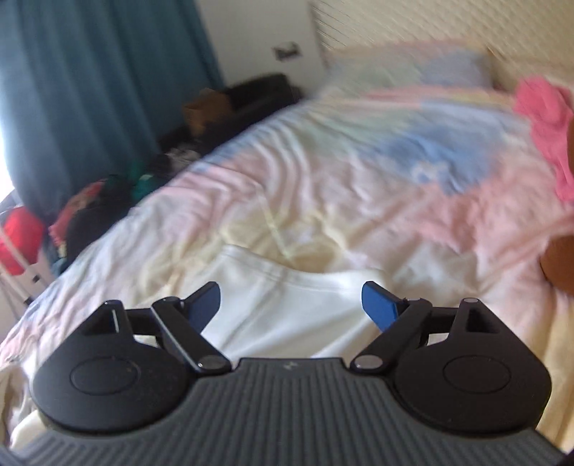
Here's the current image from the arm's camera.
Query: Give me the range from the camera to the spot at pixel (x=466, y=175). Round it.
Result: 35 cm.
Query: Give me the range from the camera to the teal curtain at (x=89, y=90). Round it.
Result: 105 cm.
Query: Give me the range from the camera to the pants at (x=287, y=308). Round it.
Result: 28 cm.
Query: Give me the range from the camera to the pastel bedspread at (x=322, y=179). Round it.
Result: 47 cm.
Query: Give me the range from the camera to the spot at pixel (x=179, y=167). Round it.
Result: 121 cm.
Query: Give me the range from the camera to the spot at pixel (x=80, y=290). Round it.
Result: 41 cm.
